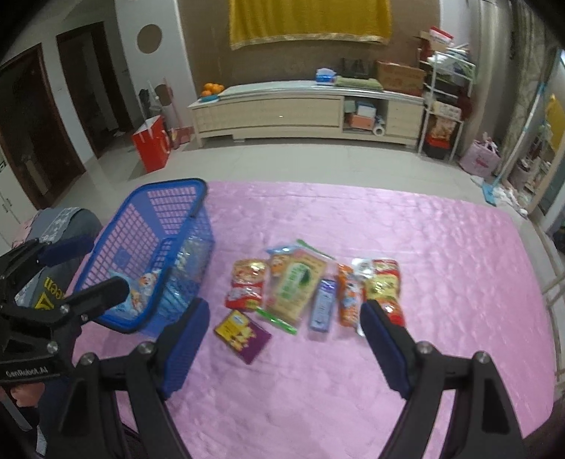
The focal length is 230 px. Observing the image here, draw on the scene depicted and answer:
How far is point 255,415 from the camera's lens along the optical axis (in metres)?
0.220

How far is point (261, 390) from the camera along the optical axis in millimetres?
244

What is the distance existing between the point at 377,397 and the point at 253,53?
2007 millimetres

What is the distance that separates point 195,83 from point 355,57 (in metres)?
1.356

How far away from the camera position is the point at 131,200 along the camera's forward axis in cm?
35.9

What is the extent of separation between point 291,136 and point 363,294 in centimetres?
146.3

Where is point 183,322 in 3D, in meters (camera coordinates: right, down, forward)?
(-0.042, 0.039, 0.084)

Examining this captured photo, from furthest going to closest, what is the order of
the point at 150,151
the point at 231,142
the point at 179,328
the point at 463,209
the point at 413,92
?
the point at 231,142 → the point at 150,151 → the point at 413,92 → the point at 463,209 → the point at 179,328

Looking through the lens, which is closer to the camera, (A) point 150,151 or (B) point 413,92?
(B) point 413,92

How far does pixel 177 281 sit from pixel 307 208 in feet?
0.951

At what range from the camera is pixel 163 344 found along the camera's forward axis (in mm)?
70

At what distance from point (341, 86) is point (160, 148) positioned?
1.393 meters

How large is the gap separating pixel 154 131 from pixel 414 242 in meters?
1.758

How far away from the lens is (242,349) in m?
0.279

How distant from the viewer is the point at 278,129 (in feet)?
5.000

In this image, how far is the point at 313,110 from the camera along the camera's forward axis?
4.532 ft

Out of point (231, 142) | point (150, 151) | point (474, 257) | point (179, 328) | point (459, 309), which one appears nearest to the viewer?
point (179, 328)

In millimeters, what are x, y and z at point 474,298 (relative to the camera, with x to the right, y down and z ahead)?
(339, 117, 280)

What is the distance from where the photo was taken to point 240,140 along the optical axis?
1667 millimetres

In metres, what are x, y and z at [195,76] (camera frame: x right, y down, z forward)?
(-0.756, -1.353, 1.558)

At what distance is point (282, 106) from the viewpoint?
4.556 ft

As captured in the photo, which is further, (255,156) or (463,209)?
(255,156)

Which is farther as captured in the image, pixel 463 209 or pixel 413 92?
pixel 413 92
